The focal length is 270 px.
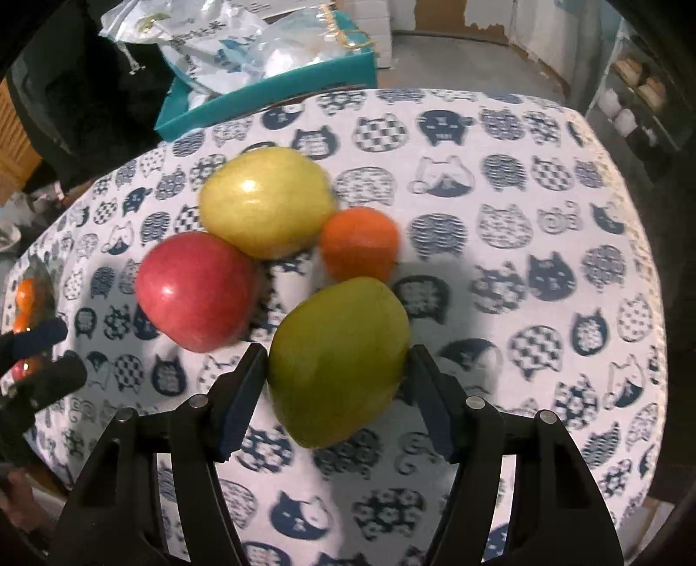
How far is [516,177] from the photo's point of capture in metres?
0.17

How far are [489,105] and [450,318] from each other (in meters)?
0.18

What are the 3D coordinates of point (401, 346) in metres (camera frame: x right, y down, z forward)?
(0.029, 0.029, 0.115)

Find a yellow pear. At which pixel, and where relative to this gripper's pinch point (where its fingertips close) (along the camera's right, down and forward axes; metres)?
(266,200), offset (-0.038, -0.079, 0.003)

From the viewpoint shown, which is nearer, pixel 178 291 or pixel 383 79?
pixel 178 291

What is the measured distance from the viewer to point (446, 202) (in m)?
0.17

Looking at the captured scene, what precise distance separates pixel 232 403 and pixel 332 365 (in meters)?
0.04

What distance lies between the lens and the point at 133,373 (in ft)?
0.55

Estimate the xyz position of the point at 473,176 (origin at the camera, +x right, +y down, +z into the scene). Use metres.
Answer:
(0.103, -0.079, 0.173)

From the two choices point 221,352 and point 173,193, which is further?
point 173,193

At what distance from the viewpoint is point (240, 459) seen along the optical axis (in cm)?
13.9

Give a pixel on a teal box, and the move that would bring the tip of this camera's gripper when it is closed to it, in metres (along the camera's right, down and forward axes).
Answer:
[278, 93], offset (-0.083, -0.300, 0.174)

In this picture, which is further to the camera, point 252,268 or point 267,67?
point 267,67

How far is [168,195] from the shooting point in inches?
8.45

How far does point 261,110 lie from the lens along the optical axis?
322mm

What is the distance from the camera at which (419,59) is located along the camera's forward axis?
0.81m

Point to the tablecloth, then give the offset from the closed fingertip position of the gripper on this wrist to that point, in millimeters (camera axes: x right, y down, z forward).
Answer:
(543, 227), offset (151, -77, 21)

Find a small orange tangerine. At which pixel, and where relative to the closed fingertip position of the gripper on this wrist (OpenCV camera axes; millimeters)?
[358, 244], offset (10, -56, 7)

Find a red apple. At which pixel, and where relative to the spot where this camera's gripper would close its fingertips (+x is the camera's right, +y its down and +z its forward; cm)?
(196, 290), offset (-6.9, -3.2, -1.1)

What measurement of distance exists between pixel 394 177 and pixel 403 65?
3.347ft

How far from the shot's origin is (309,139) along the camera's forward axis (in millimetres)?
194

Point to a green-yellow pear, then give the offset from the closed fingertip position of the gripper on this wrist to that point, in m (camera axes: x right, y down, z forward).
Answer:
(337, 361), offset (-0.001, -0.006, -0.027)

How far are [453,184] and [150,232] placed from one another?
0.873ft
